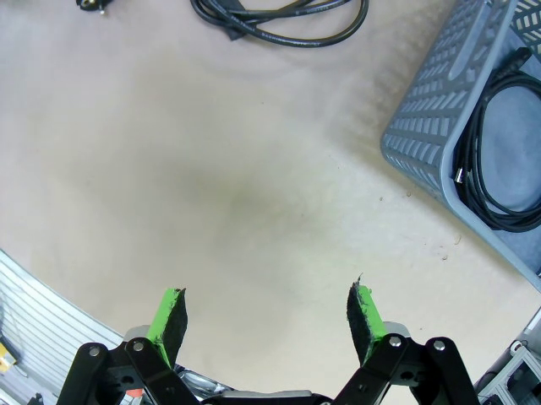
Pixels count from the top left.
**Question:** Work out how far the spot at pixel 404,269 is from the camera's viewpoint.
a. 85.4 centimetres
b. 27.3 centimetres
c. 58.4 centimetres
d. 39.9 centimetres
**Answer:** b

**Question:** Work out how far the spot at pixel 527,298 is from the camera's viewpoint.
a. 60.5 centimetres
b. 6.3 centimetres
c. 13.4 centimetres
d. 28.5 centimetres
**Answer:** d

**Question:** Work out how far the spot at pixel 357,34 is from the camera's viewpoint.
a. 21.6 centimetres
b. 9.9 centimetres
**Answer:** a

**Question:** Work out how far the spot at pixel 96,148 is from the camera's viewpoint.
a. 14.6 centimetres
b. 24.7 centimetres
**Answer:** b

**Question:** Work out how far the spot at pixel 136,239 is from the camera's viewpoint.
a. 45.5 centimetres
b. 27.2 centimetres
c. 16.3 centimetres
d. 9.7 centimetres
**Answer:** b

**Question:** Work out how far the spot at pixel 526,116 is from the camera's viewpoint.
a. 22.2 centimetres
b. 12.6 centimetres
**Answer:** a

